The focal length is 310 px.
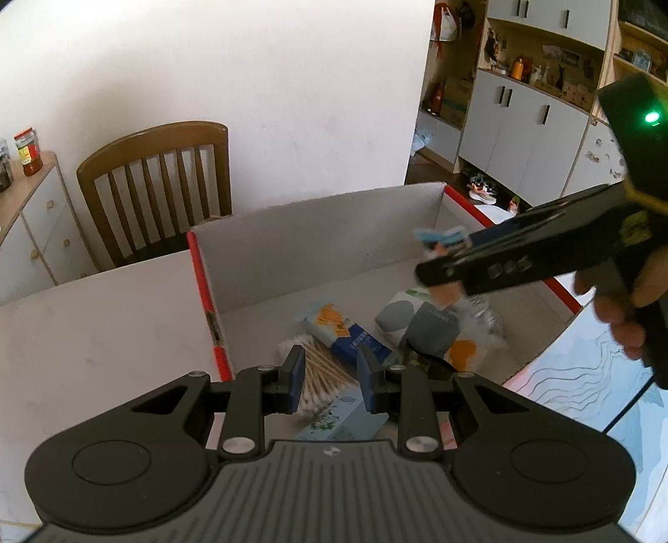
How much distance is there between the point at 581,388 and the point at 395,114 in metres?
1.09

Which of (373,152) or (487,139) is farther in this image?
(487,139)

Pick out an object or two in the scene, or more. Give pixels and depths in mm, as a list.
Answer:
- grey patterned packet (430, 325): 275 mm
- wooden chair (158, 184): 827 mm
- light blue carton (338, 419): 212 mm
- blue patterned mat (585, 375): 278 mm
- red-edged cardboard box (317, 233): 304 mm

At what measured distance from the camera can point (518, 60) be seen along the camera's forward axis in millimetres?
1631

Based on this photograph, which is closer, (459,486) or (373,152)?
(459,486)

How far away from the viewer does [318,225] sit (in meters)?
0.30

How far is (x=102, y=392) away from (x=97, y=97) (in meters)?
0.84

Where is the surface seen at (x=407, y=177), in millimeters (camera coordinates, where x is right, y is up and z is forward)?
(618, 807, 2374)

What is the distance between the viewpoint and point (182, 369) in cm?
26.5

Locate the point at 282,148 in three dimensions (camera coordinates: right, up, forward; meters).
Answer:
(-0.163, 0.437, 0.983)

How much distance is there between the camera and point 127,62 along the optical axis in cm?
56.6

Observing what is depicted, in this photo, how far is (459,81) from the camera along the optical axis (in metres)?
2.08

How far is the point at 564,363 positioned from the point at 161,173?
1.04m

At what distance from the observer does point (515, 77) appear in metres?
1.70

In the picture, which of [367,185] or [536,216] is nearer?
[536,216]

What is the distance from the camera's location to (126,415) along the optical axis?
0.199 ft

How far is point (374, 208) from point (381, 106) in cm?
89.9

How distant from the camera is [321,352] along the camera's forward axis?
0.27 metres
